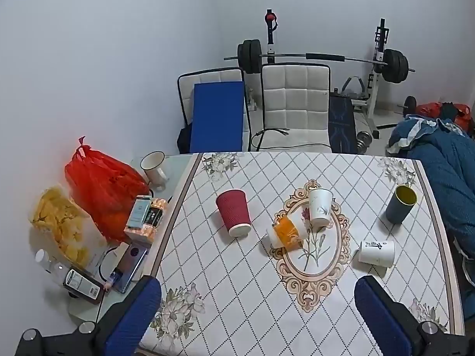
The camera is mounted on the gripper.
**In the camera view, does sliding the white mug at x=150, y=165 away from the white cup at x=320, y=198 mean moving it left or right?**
left

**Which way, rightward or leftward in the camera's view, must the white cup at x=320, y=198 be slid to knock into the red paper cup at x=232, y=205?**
leftward

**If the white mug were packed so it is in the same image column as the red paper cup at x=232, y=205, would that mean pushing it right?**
yes

